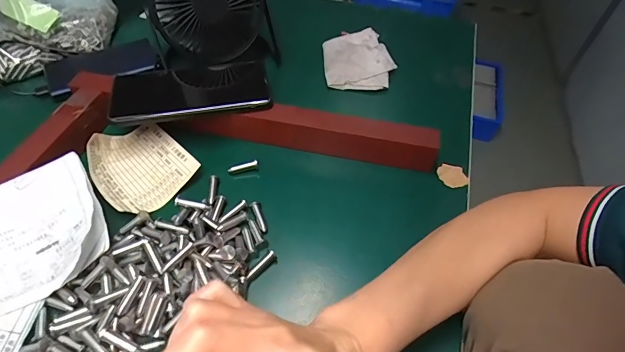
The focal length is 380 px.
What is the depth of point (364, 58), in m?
0.502
